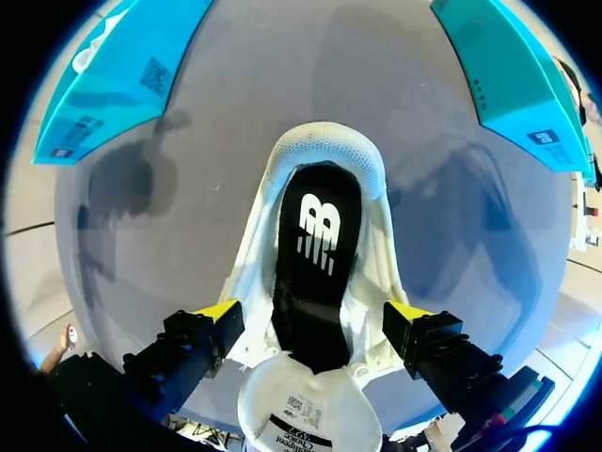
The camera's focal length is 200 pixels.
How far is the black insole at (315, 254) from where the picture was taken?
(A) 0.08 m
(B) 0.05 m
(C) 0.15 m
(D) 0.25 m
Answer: C
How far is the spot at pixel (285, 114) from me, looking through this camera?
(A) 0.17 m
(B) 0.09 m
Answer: A
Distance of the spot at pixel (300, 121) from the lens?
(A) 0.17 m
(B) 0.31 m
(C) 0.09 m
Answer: A
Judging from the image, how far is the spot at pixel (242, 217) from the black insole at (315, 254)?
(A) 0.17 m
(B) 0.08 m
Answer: B
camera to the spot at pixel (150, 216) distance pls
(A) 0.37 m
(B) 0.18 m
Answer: B
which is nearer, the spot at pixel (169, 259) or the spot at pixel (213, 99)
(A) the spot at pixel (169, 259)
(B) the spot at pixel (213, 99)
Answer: B
